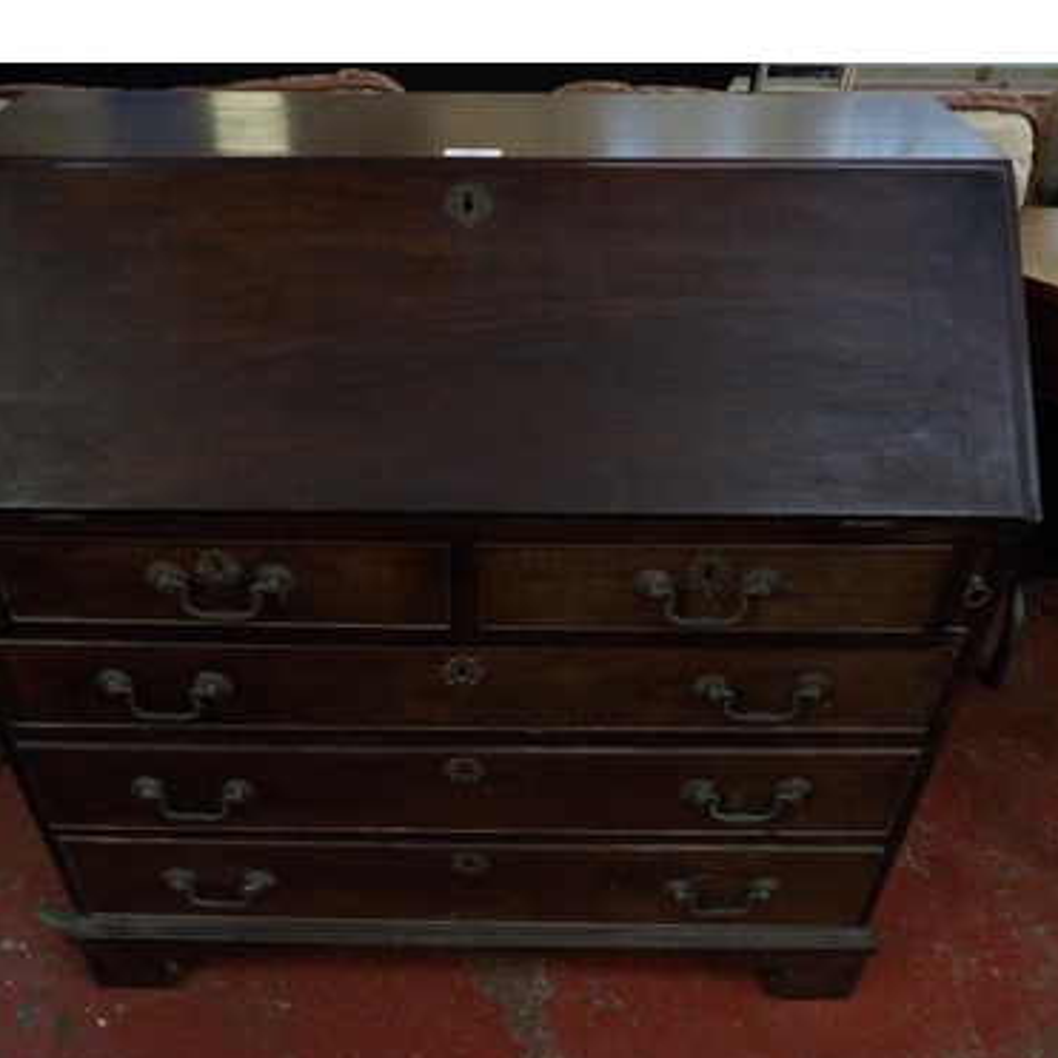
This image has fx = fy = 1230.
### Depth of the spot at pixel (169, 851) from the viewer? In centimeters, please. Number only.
128.3

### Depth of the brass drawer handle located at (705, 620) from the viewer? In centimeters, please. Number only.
105.9

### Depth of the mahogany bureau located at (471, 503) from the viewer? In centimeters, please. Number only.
99.2

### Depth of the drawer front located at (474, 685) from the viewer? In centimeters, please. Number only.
112.3

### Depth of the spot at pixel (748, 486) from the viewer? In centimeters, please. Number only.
99.5

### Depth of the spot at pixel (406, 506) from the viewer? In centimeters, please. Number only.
99.2

